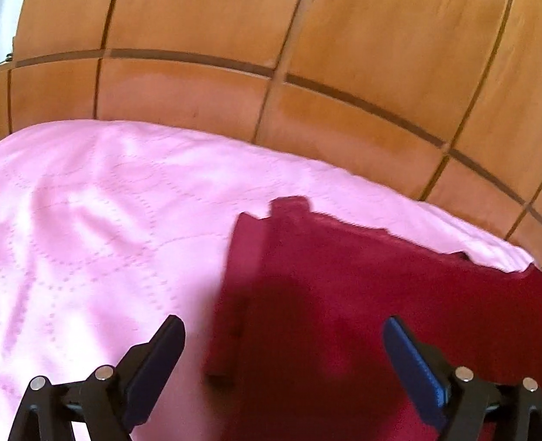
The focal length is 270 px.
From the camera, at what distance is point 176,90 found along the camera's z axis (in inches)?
17.70

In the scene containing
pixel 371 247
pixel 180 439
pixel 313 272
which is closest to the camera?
pixel 180 439

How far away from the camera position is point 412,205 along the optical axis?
0.443 meters

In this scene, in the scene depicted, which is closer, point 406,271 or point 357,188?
point 406,271

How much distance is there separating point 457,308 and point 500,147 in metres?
0.519

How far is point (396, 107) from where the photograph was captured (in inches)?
17.95

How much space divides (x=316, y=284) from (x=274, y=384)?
3.53 inches

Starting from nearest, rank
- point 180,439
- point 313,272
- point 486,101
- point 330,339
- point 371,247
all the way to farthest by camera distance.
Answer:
point 180,439 < point 330,339 < point 313,272 < point 371,247 < point 486,101

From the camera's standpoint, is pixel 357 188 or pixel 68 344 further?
pixel 357 188

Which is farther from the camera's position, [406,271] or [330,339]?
[406,271]

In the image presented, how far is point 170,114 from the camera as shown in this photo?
47.5 centimetres

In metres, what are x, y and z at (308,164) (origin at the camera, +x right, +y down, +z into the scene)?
(0.061, -0.092, 0.433)

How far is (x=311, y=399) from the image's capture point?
12.4cm

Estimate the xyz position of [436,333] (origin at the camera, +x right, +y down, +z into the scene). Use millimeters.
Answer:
(145, 96, 188)

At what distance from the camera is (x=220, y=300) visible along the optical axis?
0.172 metres

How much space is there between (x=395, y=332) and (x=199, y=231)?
0.630 ft

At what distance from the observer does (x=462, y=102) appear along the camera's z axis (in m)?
0.424

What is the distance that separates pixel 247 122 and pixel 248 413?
0.476m

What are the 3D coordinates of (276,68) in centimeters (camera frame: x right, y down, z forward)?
(0.7, -27.7, 43.2)

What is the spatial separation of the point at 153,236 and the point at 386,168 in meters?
0.482

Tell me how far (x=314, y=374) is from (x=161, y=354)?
9.5 centimetres

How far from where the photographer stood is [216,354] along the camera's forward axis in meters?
0.137

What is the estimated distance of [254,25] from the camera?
0.388 metres
